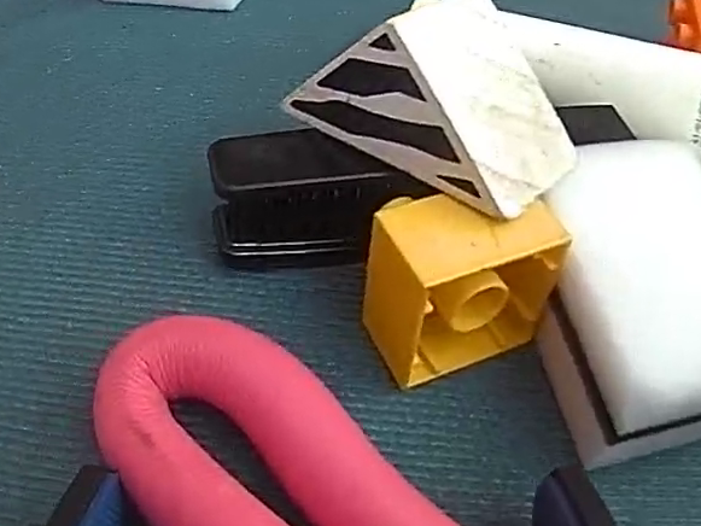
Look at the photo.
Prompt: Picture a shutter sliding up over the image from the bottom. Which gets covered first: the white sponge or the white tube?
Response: The white sponge.

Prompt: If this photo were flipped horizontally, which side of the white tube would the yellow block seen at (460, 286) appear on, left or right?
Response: Right.

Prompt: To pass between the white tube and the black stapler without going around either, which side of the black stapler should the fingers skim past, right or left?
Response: Right.

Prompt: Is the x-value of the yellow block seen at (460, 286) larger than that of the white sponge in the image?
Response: No.

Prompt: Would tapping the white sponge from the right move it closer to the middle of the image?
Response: Yes.

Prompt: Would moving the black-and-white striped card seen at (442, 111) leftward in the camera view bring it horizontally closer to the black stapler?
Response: Yes.

